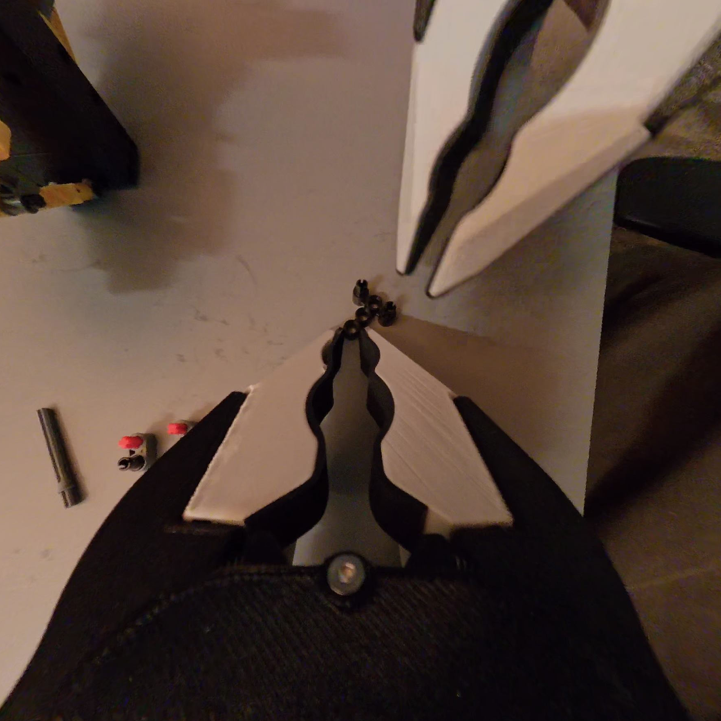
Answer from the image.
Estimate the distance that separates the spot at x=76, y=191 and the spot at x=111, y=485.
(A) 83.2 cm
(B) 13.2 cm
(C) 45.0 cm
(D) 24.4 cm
B
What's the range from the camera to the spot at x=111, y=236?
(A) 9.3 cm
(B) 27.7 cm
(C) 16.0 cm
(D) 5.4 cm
C
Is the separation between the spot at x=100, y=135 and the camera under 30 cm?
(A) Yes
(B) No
A
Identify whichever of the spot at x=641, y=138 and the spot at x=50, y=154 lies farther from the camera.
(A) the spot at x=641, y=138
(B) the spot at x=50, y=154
B
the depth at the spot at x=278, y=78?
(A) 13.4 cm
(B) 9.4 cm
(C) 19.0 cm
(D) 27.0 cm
C
